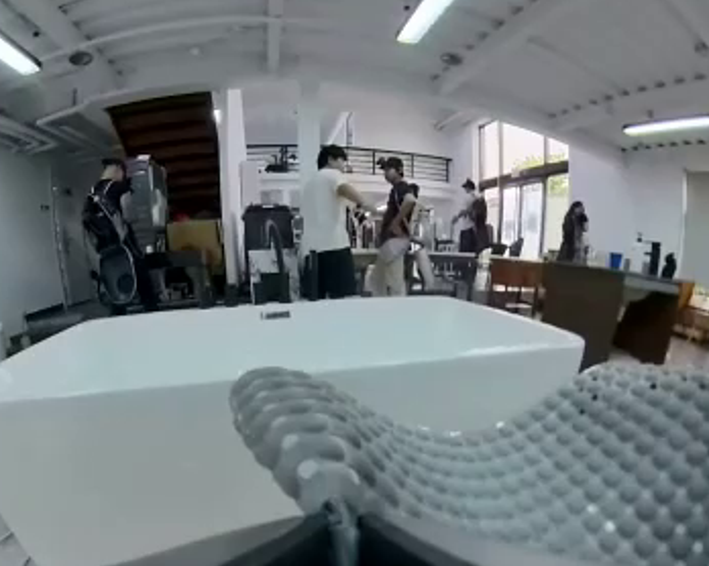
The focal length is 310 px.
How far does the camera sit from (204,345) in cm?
97.1

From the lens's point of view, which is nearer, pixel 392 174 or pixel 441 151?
pixel 392 174

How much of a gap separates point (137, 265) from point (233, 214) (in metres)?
1.41

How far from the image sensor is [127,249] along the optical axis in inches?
82.63

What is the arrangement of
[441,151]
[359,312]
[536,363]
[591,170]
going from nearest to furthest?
[536,363] → [359,312] → [591,170] → [441,151]

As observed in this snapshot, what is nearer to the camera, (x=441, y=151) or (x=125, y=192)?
(x=125, y=192)

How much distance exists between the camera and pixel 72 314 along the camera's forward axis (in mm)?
2970

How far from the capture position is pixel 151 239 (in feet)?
9.72

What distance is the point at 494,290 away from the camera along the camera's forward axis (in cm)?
398.1

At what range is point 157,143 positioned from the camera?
11.405 feet

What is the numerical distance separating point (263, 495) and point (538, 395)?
0.60m

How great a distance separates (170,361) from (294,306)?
480mm

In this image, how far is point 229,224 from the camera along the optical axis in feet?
10.80

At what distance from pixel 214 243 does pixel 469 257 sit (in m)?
2.75

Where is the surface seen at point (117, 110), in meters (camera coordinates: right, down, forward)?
(-2.622, -2.140, 2.935)

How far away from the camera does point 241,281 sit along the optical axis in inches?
136.23

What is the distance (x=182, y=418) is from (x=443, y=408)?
0.45m

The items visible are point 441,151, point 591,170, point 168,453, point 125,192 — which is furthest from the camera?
point 441,151

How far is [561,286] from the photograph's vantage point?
148.3cm

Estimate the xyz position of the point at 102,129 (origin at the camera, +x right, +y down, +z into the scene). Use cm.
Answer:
(-303.3, -211.0, 316.0)

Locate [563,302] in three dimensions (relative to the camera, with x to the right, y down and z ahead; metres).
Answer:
(1.088, 0.055, 1.465)

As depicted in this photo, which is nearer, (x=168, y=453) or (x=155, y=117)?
(x=168, y=453)

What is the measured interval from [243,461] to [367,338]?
74.2 cm
